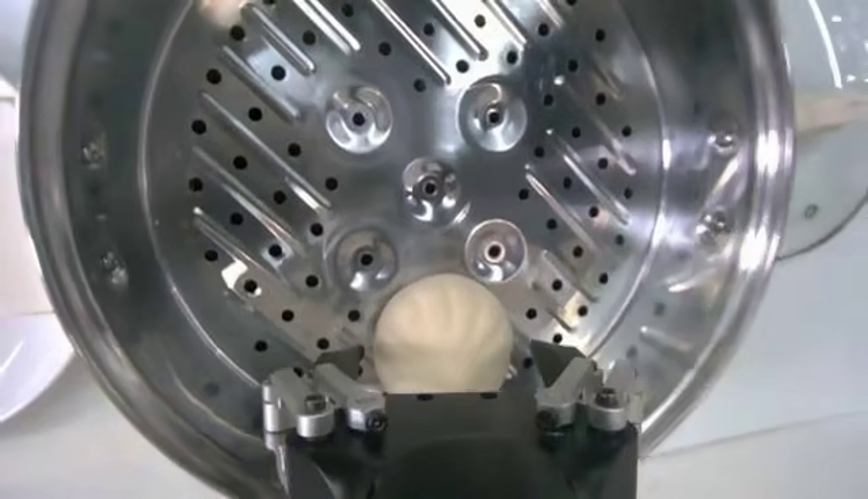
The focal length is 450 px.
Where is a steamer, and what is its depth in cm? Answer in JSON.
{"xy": [80, 273], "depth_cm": 15.8}
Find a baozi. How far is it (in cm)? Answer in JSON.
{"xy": [441, 332], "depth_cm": 24.2}
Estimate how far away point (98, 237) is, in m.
0.171
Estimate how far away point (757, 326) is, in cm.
48.5
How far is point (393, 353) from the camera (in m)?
0.244
